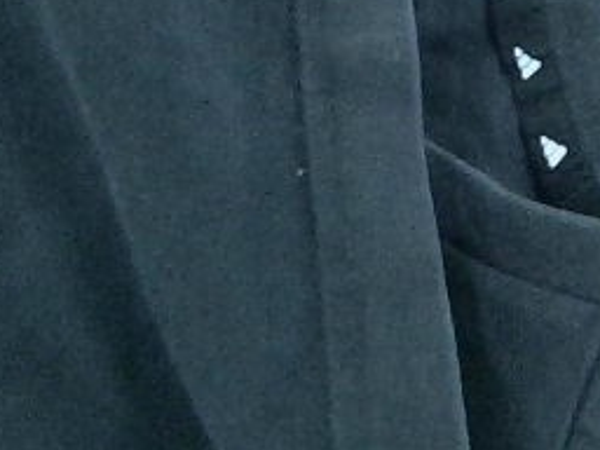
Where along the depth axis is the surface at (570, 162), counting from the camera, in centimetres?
I'd say 21.0 cm.

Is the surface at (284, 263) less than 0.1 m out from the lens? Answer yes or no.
No

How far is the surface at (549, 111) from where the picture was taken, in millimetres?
Roughly 212 mm.

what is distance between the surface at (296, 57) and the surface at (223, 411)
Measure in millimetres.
Around 63 mm.

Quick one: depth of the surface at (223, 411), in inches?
Looks like 7.5 in.

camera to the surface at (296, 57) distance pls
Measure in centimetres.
I'd estimate 20.0 cm.

